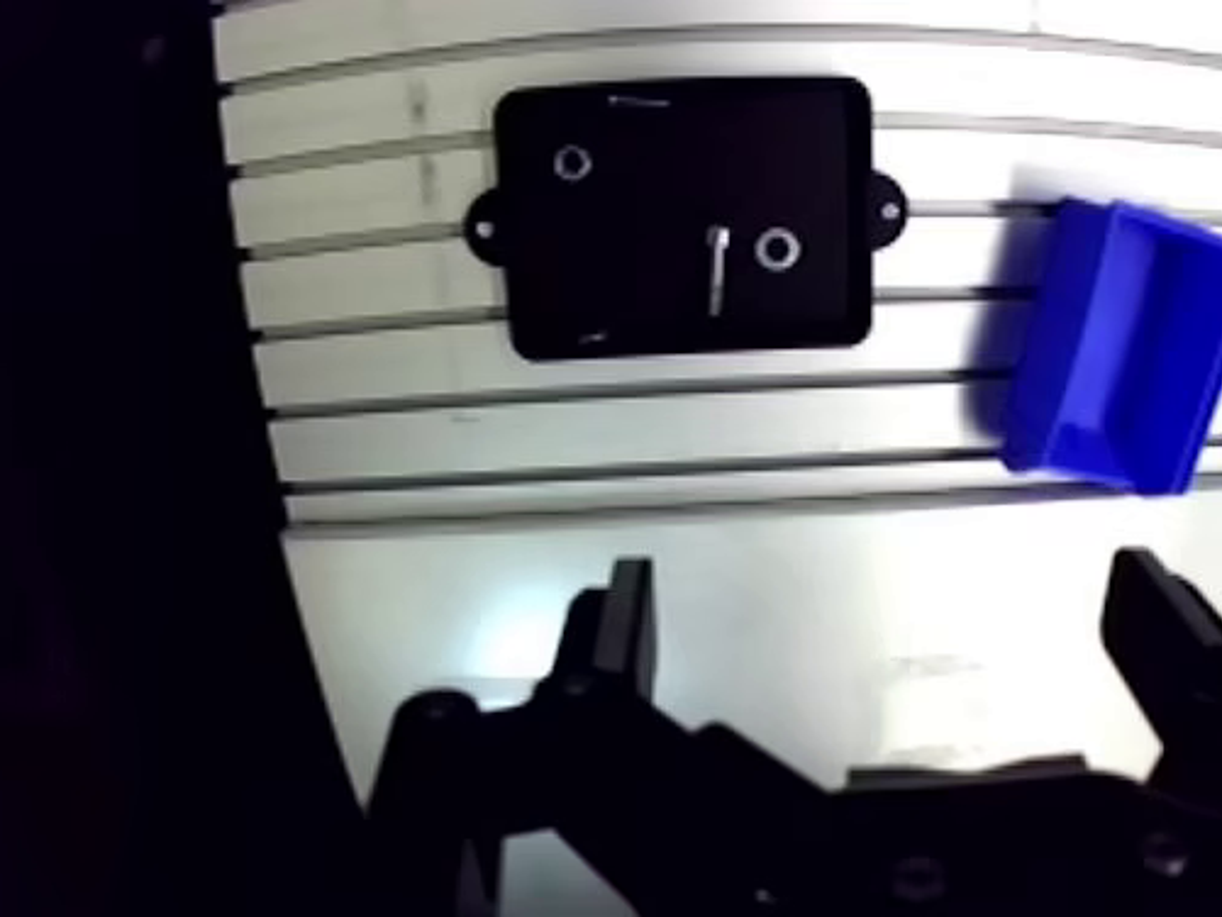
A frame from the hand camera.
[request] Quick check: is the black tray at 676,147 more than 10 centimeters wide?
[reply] Yes
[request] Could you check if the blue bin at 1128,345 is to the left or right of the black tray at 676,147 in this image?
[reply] Right
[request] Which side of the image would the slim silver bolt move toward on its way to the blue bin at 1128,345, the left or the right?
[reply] Right
